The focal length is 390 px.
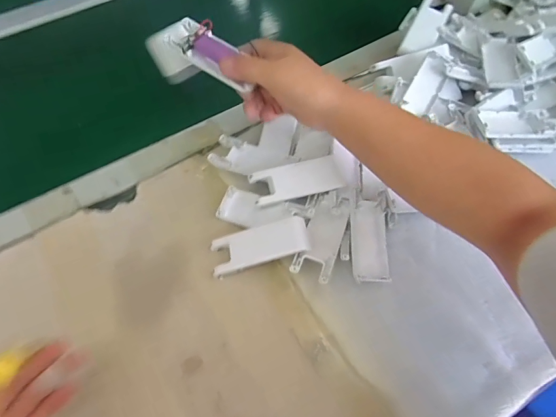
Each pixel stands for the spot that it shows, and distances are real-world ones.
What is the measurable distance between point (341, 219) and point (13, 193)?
0.895 m

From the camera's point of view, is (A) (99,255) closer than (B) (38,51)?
Yes

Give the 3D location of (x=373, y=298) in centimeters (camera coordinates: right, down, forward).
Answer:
(9.7, 9.1, 39.8)

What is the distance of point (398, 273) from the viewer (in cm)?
40.5

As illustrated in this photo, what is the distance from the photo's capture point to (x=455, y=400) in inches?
14.21

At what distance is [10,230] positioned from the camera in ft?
1.424

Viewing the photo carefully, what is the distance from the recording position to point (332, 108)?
0.342 metres

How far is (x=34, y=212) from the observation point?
0.442 m

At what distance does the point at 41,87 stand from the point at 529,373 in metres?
1.076

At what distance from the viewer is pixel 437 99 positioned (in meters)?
0.486

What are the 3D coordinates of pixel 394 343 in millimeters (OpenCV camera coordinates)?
(113, 131, 382)

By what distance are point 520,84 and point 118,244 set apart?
50.1 centimetres

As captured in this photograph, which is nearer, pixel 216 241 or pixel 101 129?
pixel 216 241

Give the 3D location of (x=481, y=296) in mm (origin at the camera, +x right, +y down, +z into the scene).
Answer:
(205, 88, 396)

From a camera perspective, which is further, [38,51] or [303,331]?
[38,51]

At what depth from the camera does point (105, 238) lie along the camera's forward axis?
1.401 feet

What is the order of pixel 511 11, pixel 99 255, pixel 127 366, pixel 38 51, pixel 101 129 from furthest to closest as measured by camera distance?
pixel 101 129, pixel 38 51, pixel 511 11, pixel 99 255, pixel 127 366

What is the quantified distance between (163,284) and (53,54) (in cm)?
78.2

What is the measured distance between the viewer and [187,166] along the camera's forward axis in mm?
479

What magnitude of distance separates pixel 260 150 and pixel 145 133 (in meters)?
0.701

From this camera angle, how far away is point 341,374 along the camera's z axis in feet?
1.207

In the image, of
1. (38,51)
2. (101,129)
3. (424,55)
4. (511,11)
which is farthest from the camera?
(101,129)

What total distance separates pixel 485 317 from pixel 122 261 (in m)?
0.374
